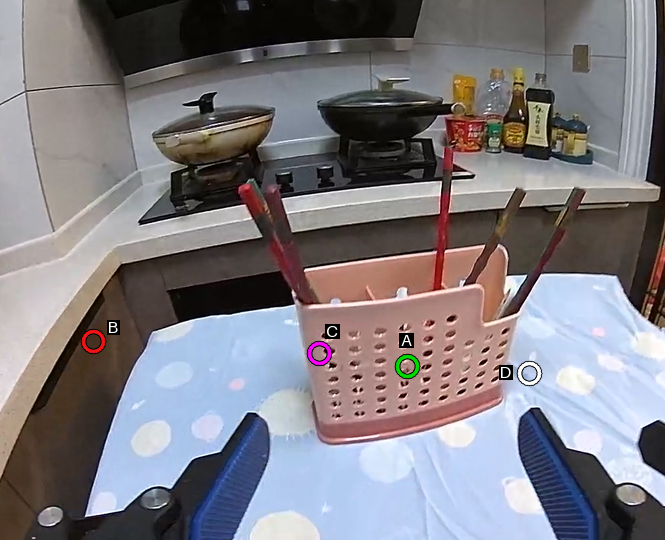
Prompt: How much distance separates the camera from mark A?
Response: The range from the camera to mark A is 0.31m.

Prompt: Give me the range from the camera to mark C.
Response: Seen from the camera, mark C lies at a depth of 0.30m.

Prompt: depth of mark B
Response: Mark B sits 0.60m from the camera.

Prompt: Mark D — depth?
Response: The range from the camera to mark D is 0.38m.

